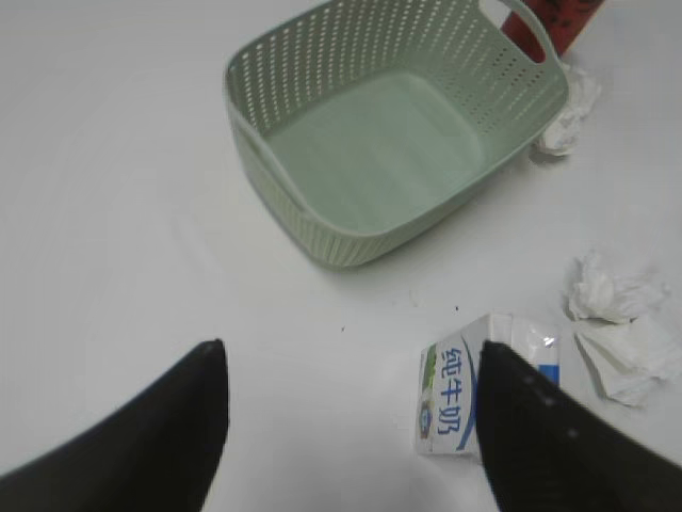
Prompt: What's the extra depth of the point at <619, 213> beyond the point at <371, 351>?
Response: 0.082 m

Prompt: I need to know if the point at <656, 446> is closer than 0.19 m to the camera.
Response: no

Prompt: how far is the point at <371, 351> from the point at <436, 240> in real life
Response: 0.098 m

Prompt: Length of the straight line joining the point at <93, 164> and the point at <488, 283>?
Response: 0.293 m

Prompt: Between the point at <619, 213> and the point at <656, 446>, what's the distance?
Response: 0.177 m

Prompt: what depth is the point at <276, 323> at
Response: 0.344 m

